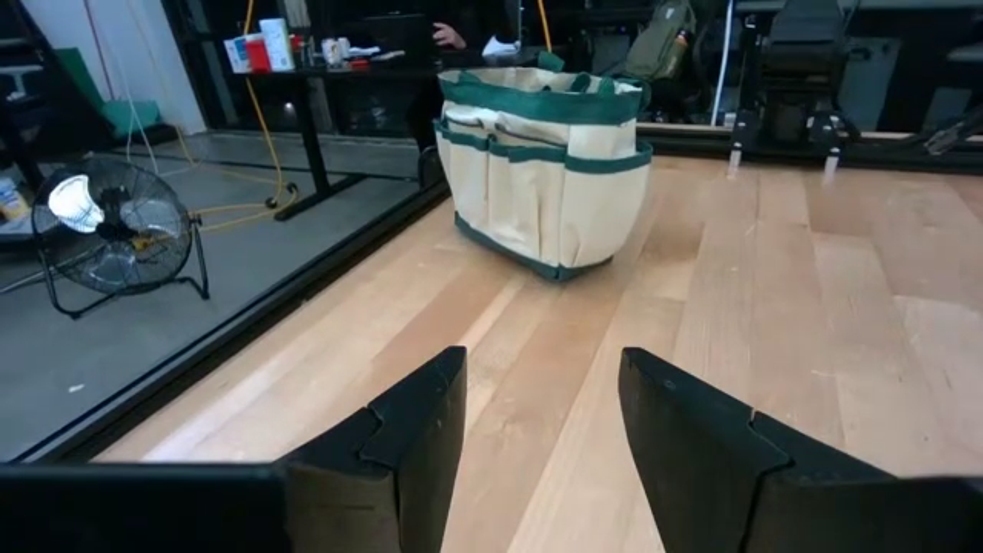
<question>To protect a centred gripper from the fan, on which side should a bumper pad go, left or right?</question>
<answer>left</answer>
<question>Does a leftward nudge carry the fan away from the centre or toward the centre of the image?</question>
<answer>away from the centre</answer>
